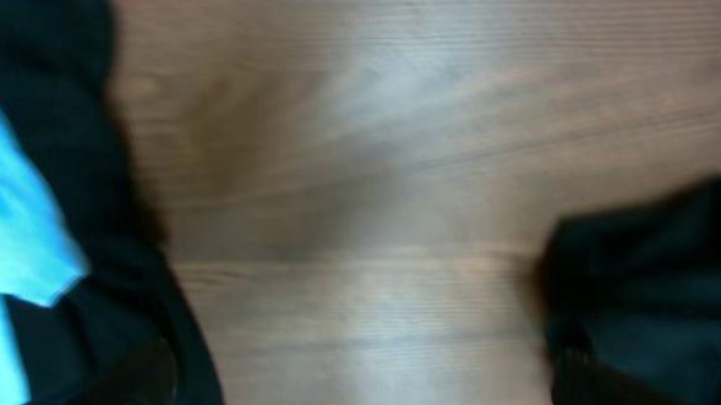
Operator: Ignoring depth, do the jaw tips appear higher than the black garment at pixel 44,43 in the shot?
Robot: No.
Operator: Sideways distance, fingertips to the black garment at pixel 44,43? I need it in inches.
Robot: Left by 6.6 in.
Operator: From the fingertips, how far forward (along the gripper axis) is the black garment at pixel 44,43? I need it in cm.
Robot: ~15.4 cm.
